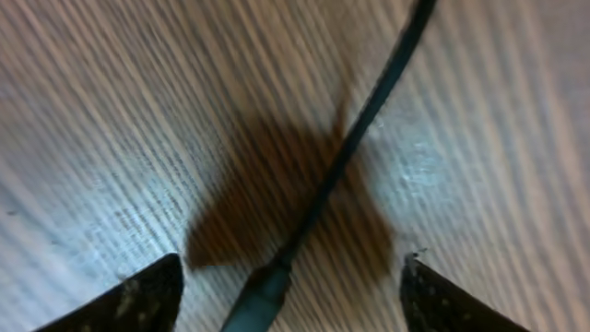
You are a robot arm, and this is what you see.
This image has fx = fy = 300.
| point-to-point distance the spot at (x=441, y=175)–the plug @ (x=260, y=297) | 7 cm |
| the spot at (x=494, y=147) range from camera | 10 cm |
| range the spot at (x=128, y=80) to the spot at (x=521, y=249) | 14 cm |
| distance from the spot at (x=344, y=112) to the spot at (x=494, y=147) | 5 cm |
